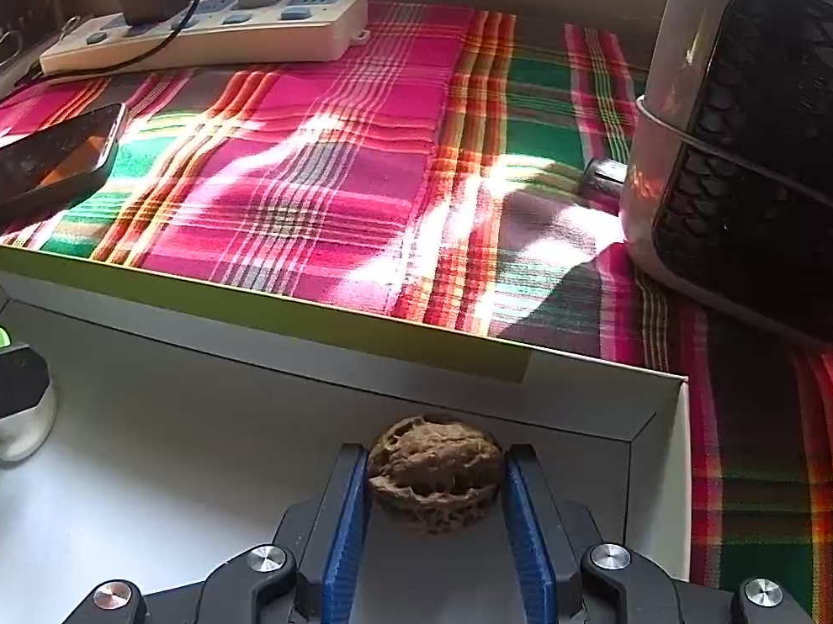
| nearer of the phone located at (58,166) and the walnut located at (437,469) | walnut |
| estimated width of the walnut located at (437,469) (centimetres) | 2.9 |
